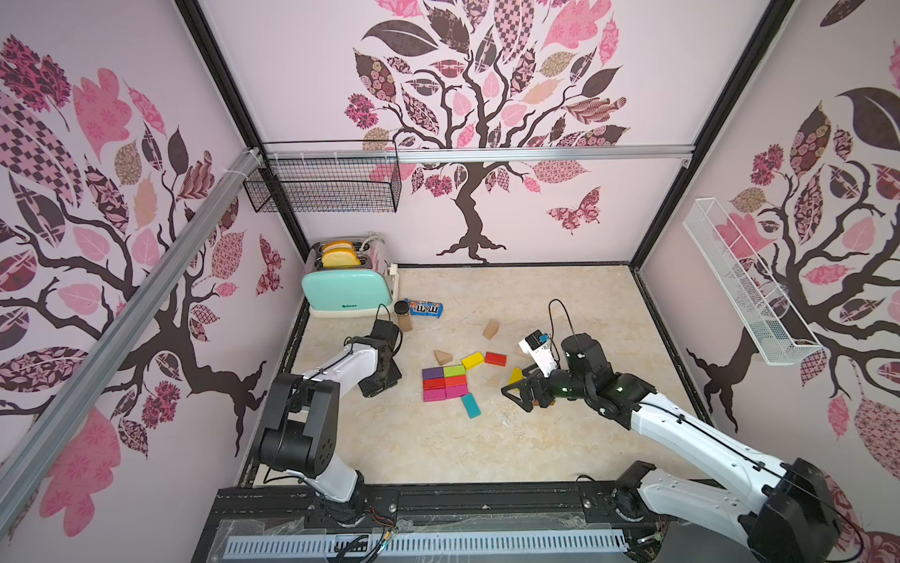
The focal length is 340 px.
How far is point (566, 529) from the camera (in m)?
0.723
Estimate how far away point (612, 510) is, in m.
0.741
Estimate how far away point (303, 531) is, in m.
0.727
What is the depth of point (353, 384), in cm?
59.0
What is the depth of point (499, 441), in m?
0.847
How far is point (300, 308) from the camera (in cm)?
117.7
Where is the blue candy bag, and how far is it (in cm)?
(420, 308), 110.0 cm
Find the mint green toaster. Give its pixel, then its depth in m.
(347, 275), 0.970 m
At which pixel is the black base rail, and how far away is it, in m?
(625, 506), 0.669 m
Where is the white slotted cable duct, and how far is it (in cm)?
(611, 538), 71.6 cm
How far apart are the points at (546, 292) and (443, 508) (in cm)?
70.9
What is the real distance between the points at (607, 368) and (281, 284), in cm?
95.8
